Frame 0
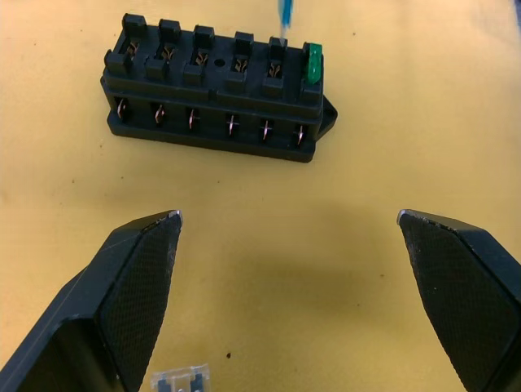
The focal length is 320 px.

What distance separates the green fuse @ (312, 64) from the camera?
Roughly 0.126 meters
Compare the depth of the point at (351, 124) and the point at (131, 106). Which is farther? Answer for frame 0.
The point at (351, 124)
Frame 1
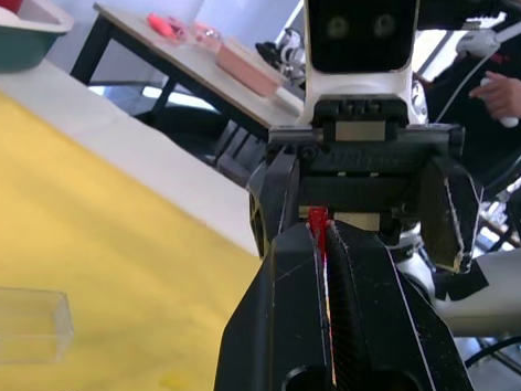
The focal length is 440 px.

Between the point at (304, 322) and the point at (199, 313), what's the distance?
Roughly 0.329 meters
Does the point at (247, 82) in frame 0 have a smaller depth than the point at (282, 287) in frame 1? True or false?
False
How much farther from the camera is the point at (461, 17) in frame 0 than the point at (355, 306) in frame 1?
0.140 meters
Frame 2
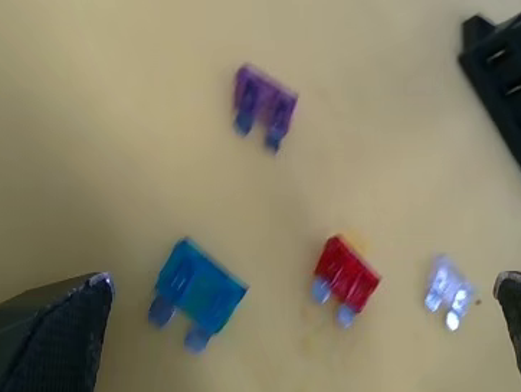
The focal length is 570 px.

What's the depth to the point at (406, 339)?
Roughly 0.164 meters
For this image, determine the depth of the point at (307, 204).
Roughly 0.155 meters
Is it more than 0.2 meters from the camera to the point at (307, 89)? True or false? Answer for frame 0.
False
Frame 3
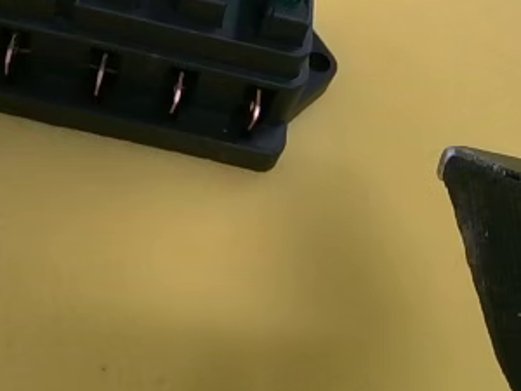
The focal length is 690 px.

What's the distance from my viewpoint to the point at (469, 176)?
Roughly 0.100 meters
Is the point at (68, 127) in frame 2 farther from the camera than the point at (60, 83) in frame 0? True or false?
False
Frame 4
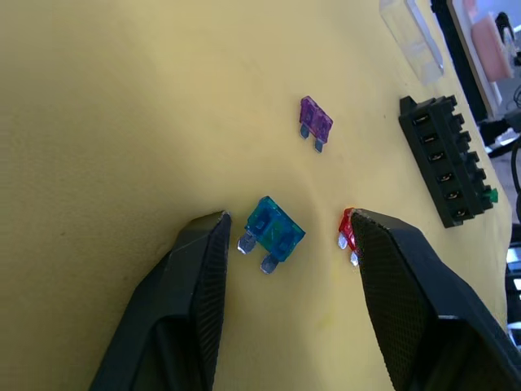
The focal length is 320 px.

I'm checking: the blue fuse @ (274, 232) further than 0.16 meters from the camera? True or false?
False
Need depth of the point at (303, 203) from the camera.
Roughly 0.124 meters
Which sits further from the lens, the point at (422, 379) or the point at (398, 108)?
The point at (398, 108)
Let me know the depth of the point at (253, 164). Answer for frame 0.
Roughly 0.144 meters
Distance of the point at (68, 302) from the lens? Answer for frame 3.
Roughly 0.118 meters
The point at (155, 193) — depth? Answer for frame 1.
Roughly 0.525 meters
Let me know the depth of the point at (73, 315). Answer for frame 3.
Roughly 0.117 meters
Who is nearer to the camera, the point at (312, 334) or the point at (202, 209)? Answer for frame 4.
The point at (202, 209)
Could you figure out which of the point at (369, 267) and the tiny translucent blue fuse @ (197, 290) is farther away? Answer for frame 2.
The point at (369, 267)
